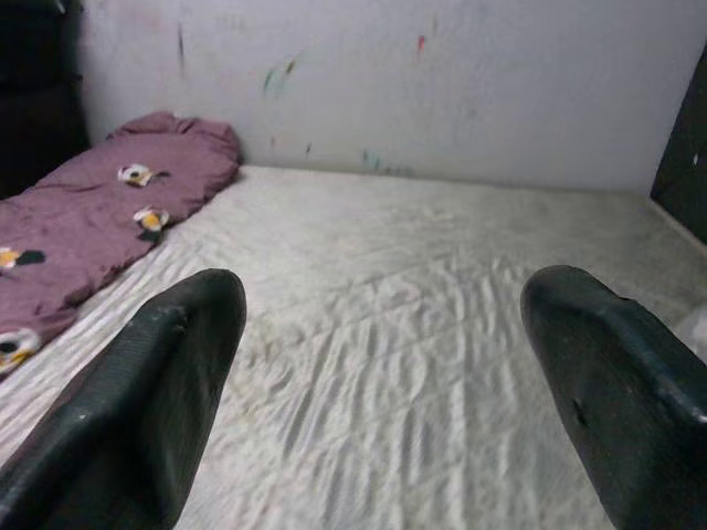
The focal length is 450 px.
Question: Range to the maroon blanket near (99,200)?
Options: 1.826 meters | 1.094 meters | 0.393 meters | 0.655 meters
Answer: 1.094 meters

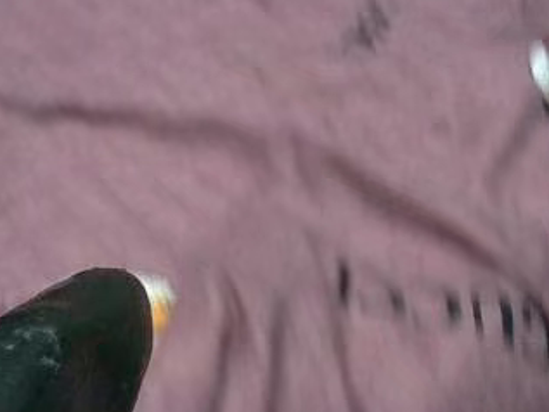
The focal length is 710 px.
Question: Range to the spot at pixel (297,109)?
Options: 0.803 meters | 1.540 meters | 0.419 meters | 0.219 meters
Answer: 0.419 meters

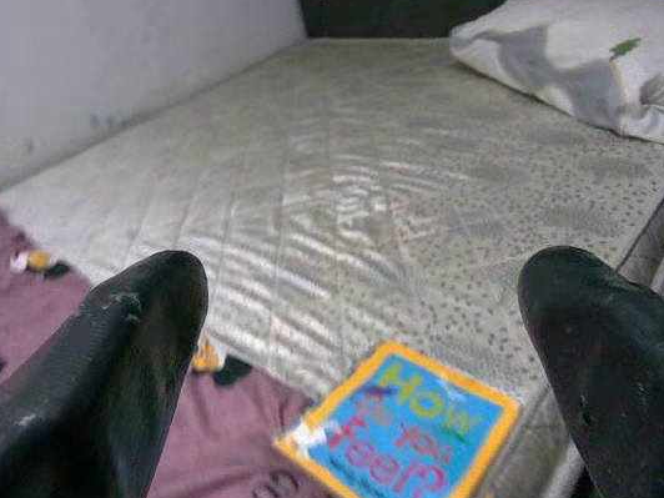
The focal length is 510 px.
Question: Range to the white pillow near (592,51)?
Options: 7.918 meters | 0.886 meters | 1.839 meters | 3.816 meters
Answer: 0.886 meters

